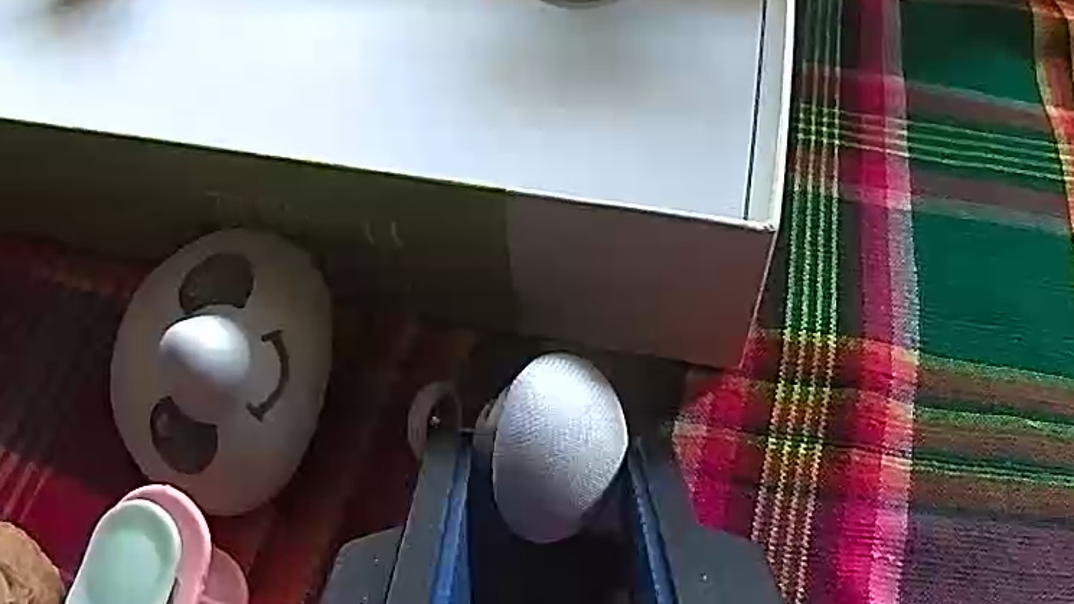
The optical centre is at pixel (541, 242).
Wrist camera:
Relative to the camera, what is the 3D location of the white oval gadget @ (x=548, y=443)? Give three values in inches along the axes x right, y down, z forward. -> (0.1, 1.0, 4.4)
